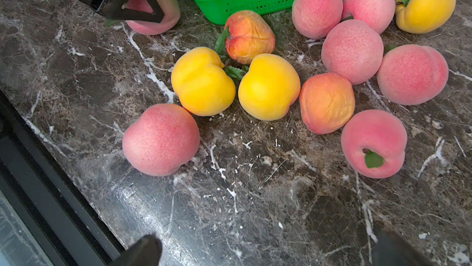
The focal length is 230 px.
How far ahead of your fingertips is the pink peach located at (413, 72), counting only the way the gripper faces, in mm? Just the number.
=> 214
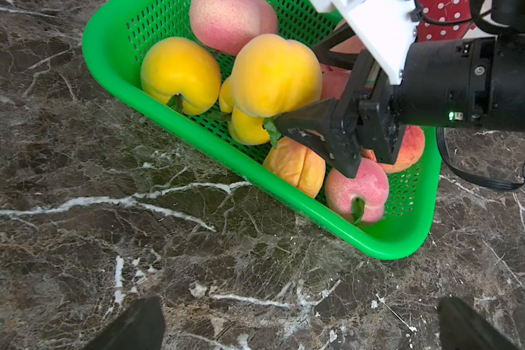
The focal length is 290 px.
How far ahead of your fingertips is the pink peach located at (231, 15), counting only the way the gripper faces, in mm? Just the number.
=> 255
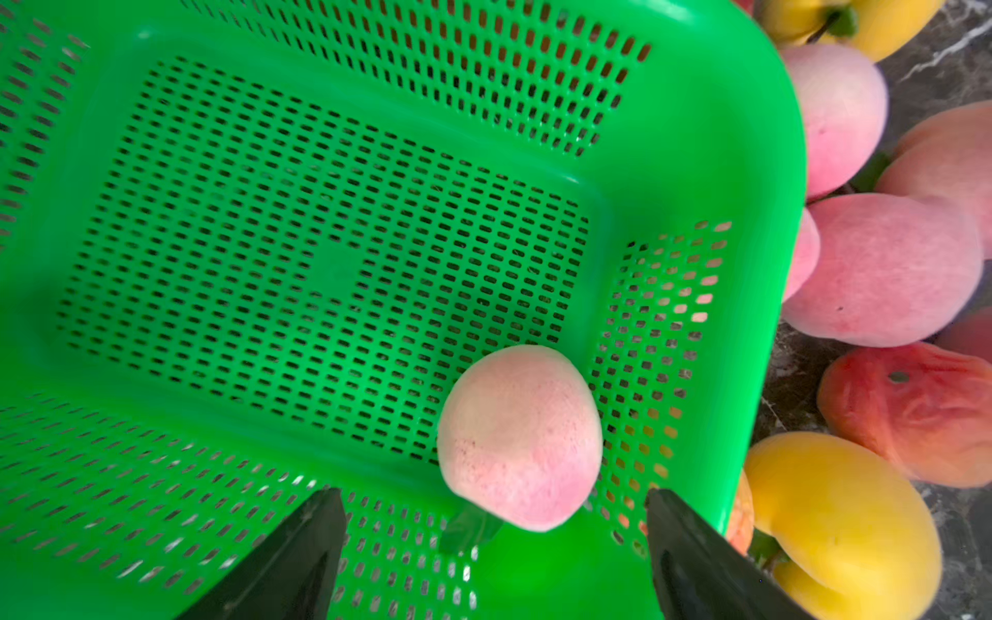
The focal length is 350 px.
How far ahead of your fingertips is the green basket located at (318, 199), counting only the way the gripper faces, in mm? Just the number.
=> 147
